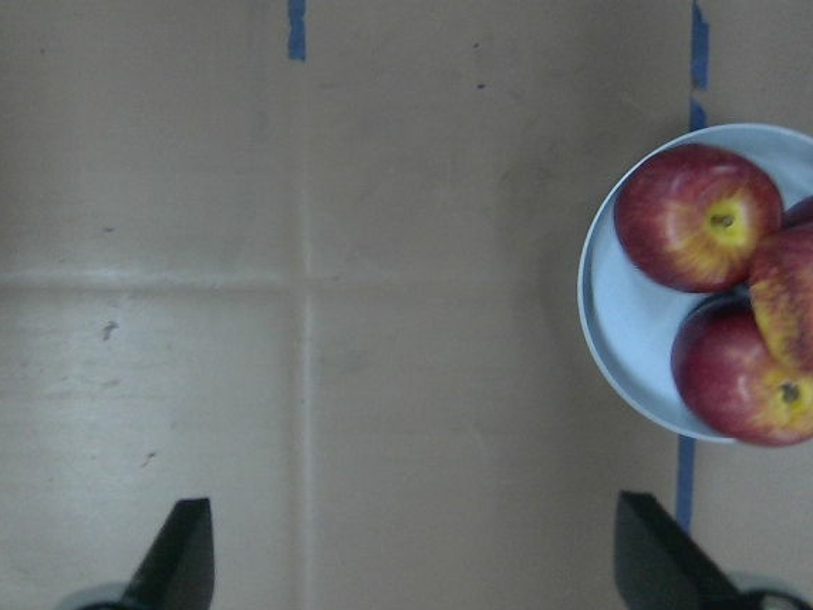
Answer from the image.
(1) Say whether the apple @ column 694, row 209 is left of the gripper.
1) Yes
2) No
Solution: 2) No
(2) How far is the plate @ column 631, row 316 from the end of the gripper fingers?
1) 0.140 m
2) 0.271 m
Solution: 2) 0.271 m
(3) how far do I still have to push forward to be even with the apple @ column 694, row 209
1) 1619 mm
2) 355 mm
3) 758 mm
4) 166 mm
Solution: 4) 166 mm
